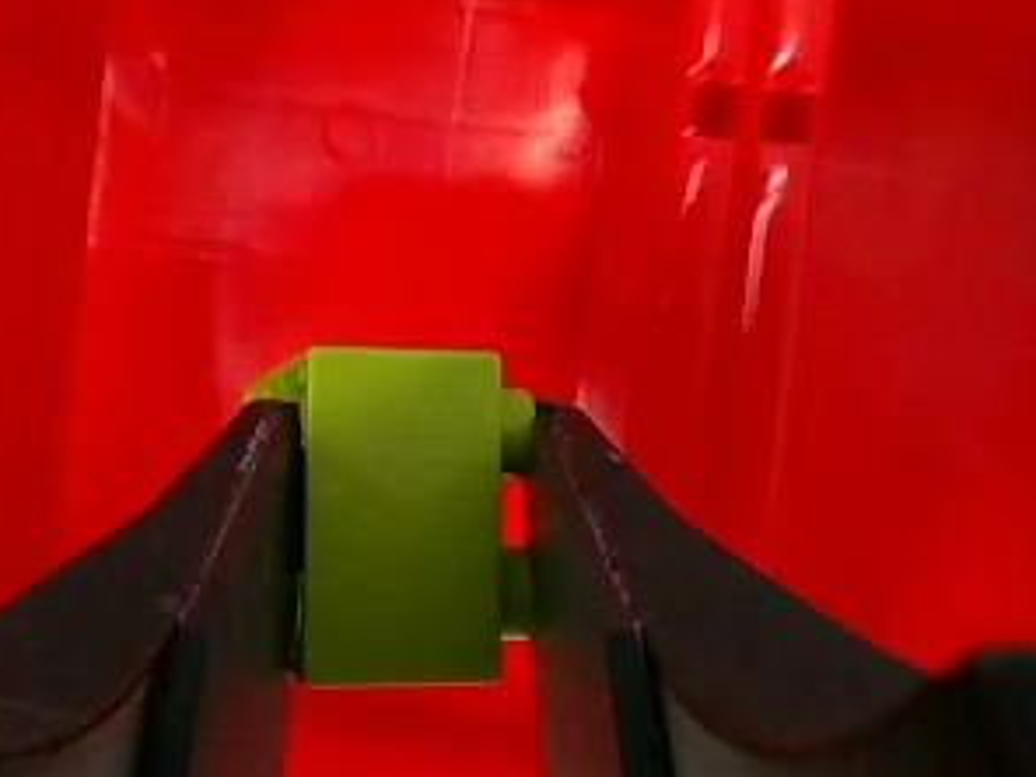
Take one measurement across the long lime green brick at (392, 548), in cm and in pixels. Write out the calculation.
Real size ≈ 3.1 cm
Edges: (392, 351), (392, 684)
Size in pixels = 684 − 351 = 333 px
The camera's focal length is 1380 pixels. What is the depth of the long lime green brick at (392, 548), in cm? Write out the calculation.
Depth = focal length × real size ÷ size in pixels = 1380 × 3.1 ÷ 333 = 12.8 cm
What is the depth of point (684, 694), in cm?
7.1
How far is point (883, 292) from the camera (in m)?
0.264
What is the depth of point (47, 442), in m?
0.252
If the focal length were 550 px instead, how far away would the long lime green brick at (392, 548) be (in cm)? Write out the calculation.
Depth = focal length × real size ÷ size in pixels = 550 × 3.1 ÷ 333 = 5.1 cm
